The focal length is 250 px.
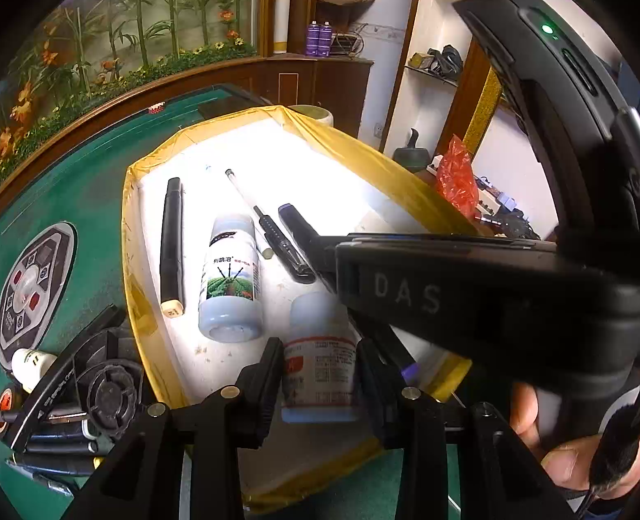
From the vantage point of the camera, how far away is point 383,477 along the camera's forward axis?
95 millimetres

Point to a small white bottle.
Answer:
(31,365)

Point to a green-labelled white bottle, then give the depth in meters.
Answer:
(230, 278), 0.120 meters

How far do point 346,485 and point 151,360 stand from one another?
0.12 metres

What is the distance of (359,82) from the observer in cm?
121.3

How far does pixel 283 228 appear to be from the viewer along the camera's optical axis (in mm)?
184

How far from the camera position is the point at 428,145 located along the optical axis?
113.9 centimetres

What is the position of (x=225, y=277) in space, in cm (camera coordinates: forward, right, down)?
(12.0, -4.7, 0.8)

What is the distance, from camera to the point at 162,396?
3.09 inches

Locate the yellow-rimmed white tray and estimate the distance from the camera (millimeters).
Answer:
(133, 249), 137 millimeters

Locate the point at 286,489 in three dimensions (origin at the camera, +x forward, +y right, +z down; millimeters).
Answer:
(65, -13, 86)

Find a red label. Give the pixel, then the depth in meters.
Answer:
[323, 376], 0.084 meters

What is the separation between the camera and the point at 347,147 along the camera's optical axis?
0.20 meters

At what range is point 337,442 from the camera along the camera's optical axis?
0.10m

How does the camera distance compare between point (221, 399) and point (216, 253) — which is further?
point (216, 253)

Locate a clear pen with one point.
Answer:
(265, 225)

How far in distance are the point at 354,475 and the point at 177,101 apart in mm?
666

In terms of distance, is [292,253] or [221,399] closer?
[221,399]

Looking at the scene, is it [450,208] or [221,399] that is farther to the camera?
[450,208]

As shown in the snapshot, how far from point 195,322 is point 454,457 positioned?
16.3cm

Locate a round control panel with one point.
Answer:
(31, 283)

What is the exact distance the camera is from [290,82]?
108.3 centimetres

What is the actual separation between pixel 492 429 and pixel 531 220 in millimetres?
1206
